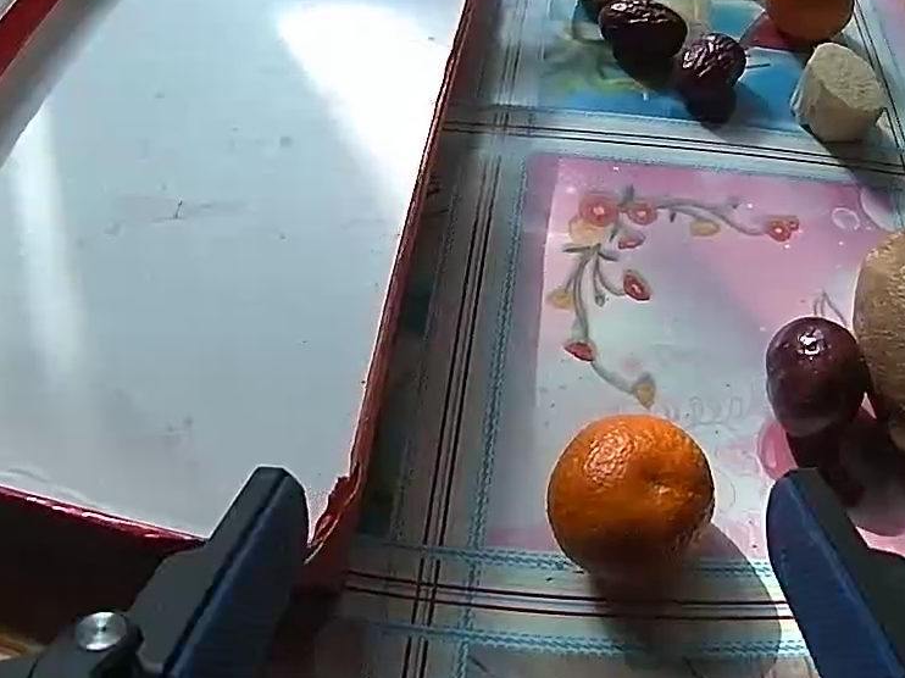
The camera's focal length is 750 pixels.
breadth of the orange seen at x=629, y=496 - 3 cm.
the orange seen at x=629, y=496 camera depth - 14 cm.
